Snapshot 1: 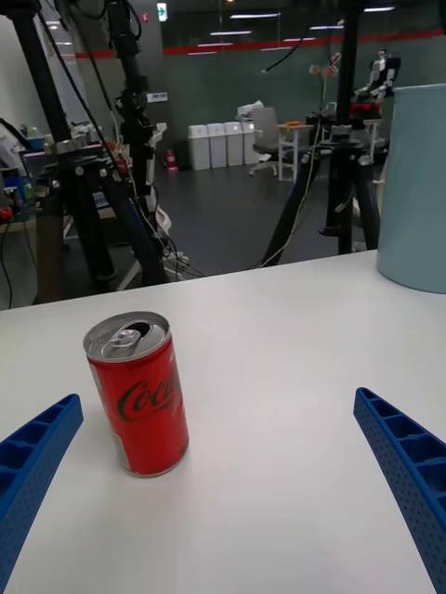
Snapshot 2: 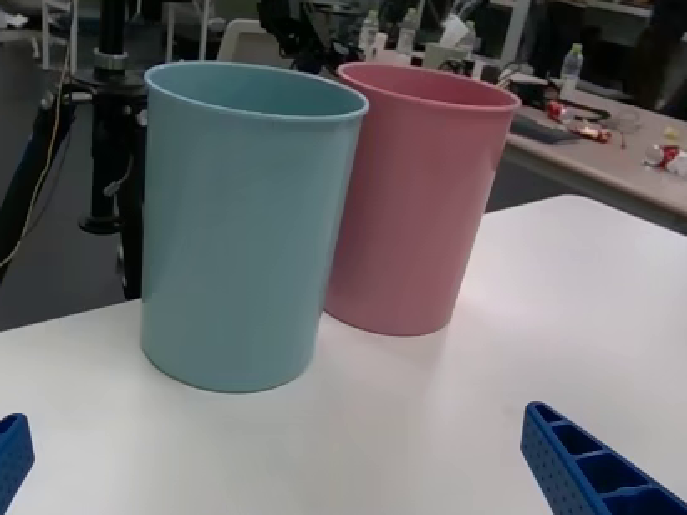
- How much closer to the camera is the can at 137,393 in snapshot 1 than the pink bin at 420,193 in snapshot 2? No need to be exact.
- 34 cm
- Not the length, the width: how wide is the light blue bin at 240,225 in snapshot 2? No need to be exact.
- 14 cm
